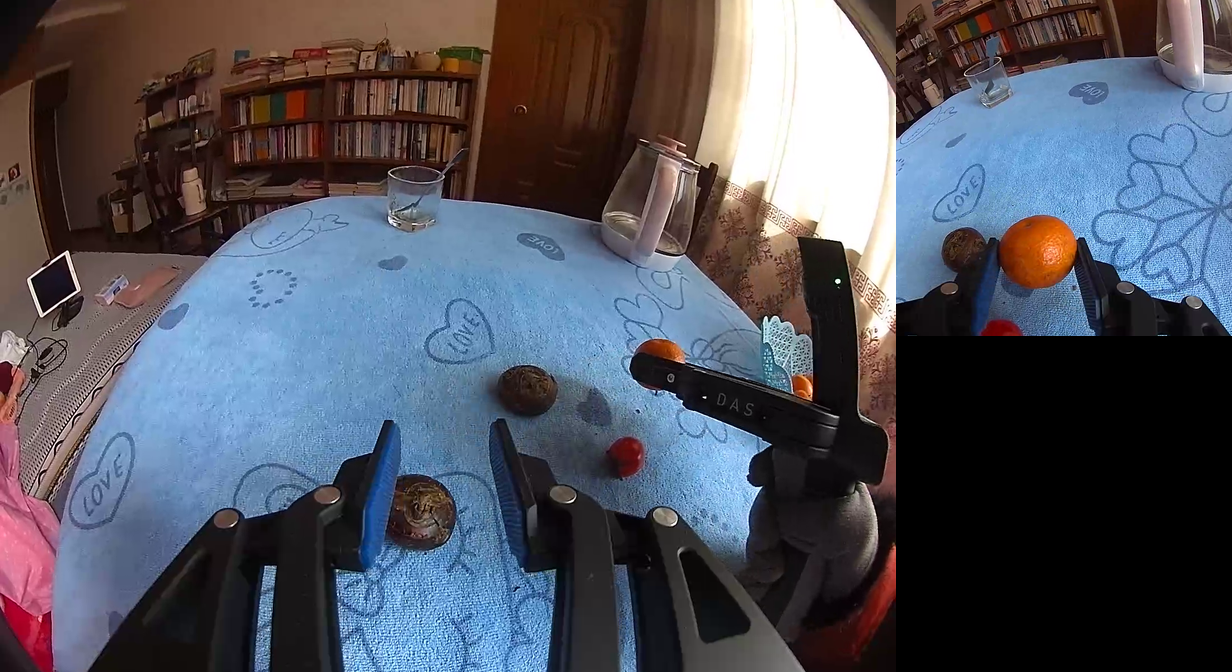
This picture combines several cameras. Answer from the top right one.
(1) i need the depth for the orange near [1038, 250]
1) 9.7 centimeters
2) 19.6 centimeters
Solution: 1
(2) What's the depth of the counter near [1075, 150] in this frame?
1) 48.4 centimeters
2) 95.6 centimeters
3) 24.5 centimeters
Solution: 3
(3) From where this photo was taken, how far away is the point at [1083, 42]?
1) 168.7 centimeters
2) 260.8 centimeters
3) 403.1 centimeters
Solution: 1
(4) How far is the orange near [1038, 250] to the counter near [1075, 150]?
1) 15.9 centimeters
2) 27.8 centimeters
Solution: 1
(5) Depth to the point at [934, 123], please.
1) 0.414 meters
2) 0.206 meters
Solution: 1
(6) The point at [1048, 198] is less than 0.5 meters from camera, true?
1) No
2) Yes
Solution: 2
